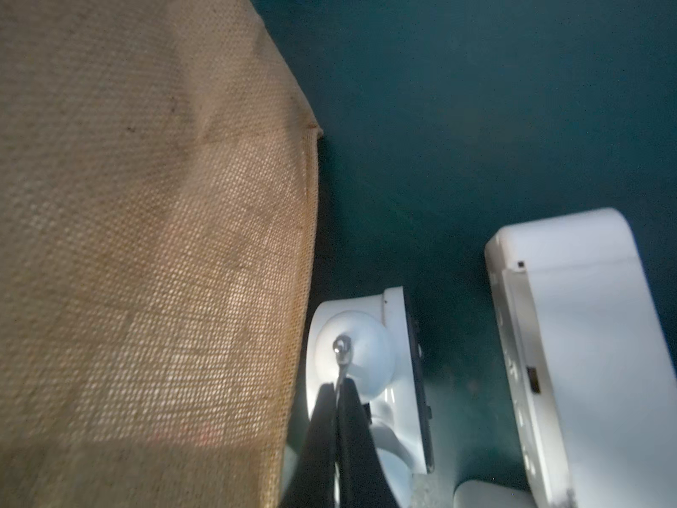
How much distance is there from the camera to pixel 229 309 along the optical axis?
0.147 m

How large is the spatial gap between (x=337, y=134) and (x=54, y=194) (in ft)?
0.662

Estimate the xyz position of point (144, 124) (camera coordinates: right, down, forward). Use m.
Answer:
(-0.075, -0.047, 0.106)

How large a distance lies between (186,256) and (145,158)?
42mm

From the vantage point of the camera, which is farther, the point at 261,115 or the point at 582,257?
the point at 261,115

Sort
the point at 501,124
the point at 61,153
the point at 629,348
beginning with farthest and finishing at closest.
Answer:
the point at 501,124 > the point at 629,348 > the point at 61,153

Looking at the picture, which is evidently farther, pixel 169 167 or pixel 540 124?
pixel 540 124

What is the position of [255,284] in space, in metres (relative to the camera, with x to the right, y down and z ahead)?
(-0.047, 0.016, 0.159)

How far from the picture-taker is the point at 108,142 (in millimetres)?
94

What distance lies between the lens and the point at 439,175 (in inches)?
8.49

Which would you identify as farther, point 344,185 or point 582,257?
point 344,185

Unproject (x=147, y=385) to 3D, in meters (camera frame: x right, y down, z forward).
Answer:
(-0.078, 0.050, 0.114)

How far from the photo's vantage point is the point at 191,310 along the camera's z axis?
13.1 centimetres

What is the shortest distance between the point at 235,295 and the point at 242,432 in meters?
0.062

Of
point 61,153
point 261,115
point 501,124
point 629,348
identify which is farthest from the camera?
point 501,124

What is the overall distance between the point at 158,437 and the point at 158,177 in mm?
99

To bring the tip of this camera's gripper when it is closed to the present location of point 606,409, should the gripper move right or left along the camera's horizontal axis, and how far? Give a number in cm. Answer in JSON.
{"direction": "right", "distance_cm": 11.0}

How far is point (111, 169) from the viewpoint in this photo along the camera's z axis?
0.096 meters

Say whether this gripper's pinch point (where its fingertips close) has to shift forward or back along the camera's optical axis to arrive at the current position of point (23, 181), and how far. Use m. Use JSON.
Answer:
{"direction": "back", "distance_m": 0.020}

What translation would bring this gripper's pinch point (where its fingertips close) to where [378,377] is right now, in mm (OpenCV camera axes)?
(19, -3, 19)

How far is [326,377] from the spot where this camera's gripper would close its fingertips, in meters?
0.015

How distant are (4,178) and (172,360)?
8.3 cm

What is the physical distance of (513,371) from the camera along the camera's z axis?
16.3 cm

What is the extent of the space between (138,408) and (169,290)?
0.044m

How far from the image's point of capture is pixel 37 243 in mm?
79

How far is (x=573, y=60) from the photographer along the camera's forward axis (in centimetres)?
20.2

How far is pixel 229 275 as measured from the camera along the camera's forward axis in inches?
5.79
